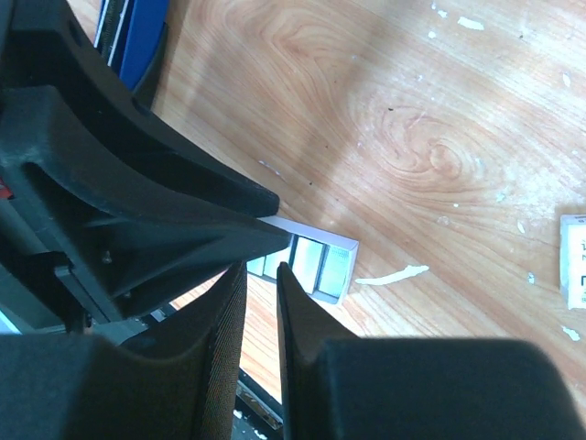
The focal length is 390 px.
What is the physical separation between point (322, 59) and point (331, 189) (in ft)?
0.188

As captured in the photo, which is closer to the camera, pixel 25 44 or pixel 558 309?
pixel 25 44

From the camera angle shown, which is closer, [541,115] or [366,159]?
[541,115]

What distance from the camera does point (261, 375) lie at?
0.234 meters

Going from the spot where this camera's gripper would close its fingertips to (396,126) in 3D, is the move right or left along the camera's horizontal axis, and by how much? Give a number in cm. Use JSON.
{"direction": "right", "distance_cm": 5.5}

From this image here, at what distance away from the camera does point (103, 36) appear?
0.591ft

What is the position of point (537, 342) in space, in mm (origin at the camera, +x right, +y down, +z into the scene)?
(100, 50, 165)

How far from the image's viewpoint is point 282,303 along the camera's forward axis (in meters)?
0.100

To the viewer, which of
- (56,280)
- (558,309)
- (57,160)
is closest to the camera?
(57,160)

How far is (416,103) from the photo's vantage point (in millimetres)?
160

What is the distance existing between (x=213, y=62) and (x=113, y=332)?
0.666 feet

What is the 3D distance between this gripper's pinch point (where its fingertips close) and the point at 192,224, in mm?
32

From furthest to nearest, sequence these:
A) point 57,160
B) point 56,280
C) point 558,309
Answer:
1. point 558,309
2. point 56,280
3. point 57,160

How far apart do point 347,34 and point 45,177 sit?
12.8 cm

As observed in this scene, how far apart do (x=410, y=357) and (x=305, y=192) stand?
160mm

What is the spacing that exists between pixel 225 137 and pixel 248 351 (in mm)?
125

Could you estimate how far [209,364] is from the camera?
2.70 inches

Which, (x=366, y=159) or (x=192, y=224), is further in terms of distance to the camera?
(x=366, y=159)

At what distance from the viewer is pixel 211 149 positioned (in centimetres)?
20.7

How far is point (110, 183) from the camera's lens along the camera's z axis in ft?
0.341

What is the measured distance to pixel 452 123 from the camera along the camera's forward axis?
0.156 m

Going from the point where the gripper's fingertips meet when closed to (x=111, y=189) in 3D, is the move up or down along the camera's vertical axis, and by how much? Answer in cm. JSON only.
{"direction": "up", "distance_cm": 2.7}

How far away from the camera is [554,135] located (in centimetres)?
14.4

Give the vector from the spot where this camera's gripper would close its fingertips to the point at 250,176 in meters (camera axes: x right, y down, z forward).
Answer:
(-0.010, -0.041, 0.052)

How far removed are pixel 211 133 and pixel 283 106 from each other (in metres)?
0.044

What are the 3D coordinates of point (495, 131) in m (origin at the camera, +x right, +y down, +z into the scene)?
(0.076, -0.033, 0.151)

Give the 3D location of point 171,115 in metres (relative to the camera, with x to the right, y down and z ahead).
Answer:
(-0.066, -0.057, 0.212)
